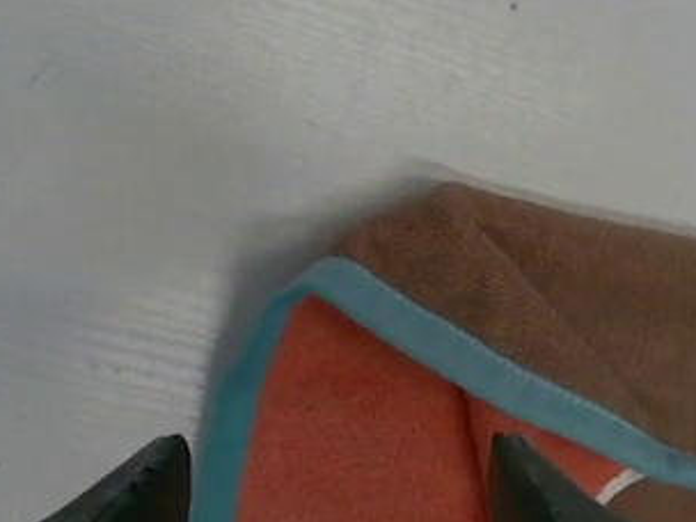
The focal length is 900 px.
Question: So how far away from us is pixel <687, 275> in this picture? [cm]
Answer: 27.6

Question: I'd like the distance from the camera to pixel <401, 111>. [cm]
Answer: 24.3

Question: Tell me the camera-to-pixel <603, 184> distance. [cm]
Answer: 26.7

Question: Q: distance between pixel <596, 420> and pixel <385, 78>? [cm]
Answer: 11.6

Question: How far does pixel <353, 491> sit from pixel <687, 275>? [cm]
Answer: 12.4

